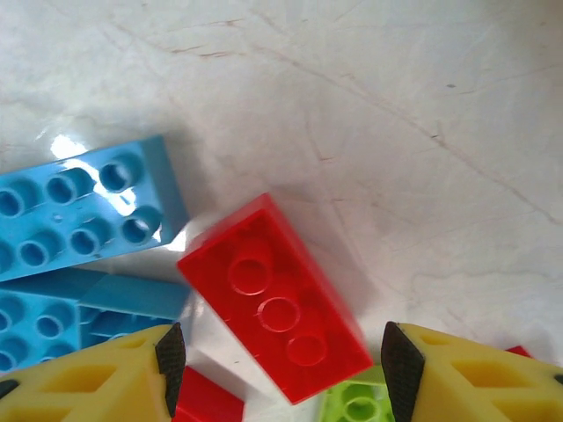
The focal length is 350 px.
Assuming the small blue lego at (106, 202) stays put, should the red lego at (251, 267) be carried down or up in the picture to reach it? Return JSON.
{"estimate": "up"}
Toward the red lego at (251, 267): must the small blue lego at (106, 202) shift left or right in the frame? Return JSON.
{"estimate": "right"}
